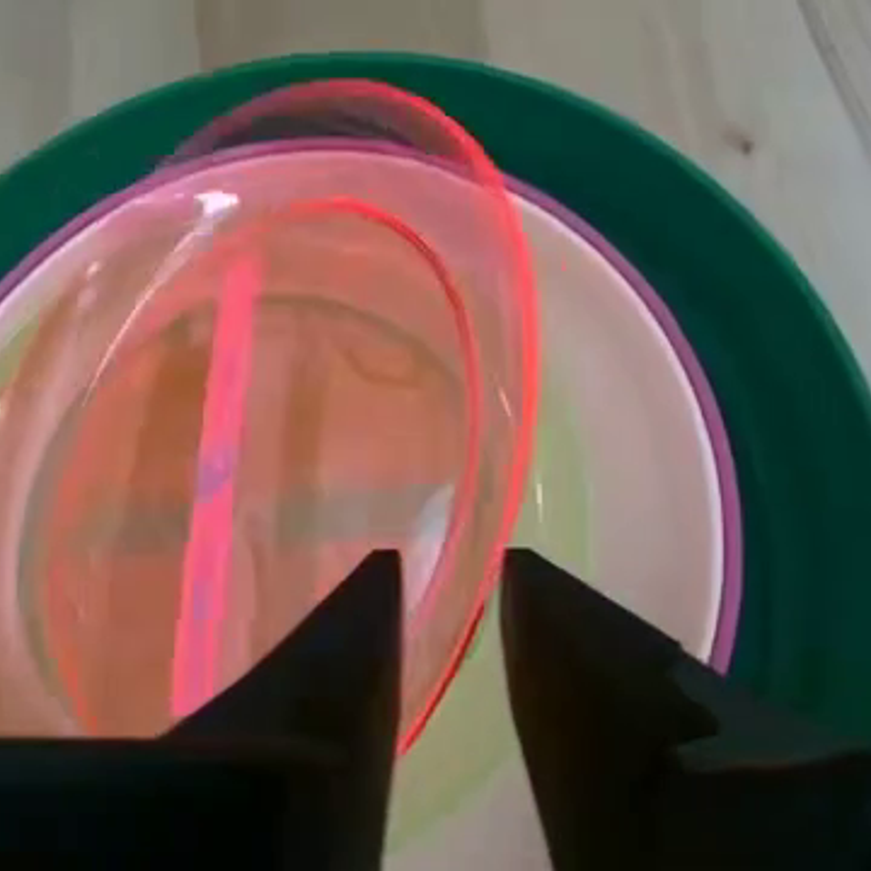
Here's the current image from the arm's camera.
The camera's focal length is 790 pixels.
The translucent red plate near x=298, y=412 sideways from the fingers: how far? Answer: 0.029 m left
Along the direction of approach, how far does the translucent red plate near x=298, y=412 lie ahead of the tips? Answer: approx. 0.086 m
